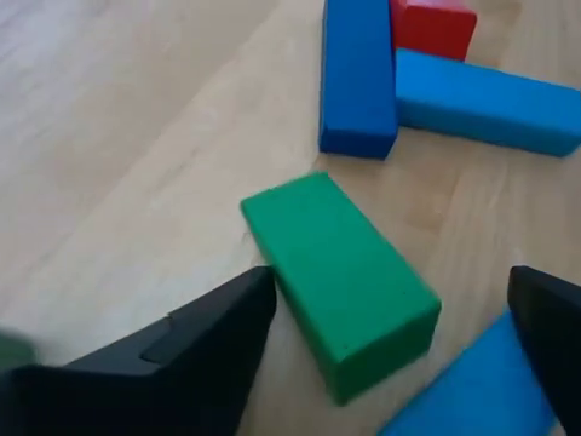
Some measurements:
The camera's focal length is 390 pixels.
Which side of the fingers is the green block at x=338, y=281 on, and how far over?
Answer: left: 1.3 cm
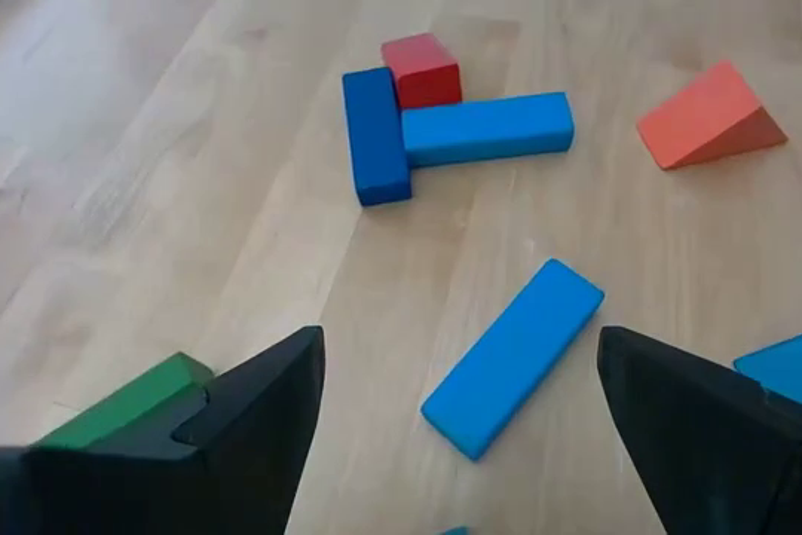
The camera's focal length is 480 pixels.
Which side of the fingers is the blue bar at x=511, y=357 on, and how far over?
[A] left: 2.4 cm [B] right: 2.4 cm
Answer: B
